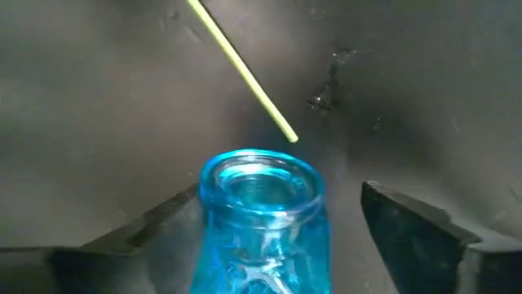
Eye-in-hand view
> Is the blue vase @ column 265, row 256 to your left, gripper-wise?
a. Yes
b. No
a
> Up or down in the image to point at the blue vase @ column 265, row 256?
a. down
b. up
a
